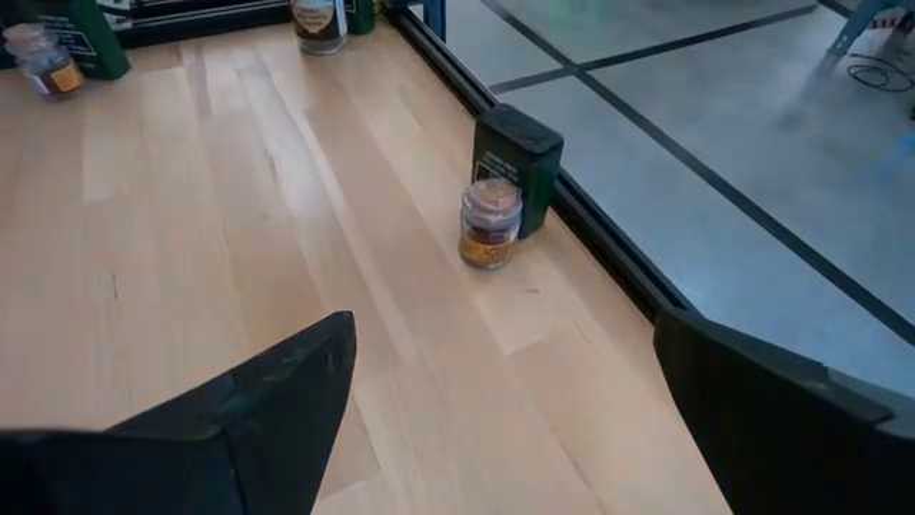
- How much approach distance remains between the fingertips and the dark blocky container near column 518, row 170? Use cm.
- 21.7 cm
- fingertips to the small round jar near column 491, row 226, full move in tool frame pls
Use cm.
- 1.2 cm right / 3.2 cm down / 19.6 cm forward
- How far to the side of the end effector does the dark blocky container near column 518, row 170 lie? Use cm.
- 3.1 cm right
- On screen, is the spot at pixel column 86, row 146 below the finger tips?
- no
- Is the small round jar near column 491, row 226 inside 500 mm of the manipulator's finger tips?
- yes
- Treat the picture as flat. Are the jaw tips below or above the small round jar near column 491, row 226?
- below
